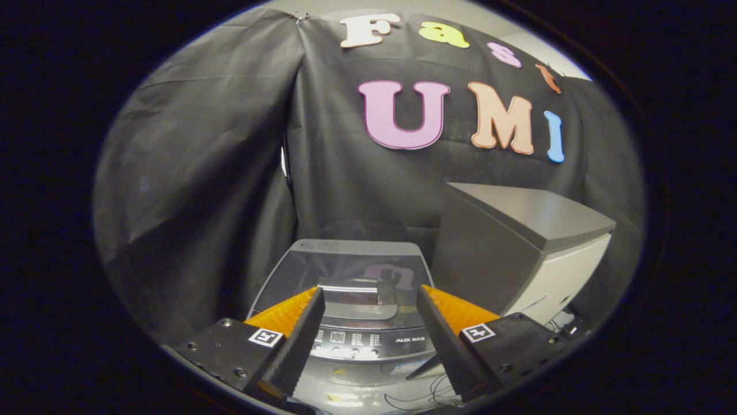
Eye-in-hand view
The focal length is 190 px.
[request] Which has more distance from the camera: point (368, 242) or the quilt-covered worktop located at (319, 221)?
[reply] not in frame
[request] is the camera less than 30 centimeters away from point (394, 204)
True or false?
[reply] false
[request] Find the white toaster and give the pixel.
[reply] not in view
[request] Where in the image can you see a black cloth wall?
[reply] (219, 173)
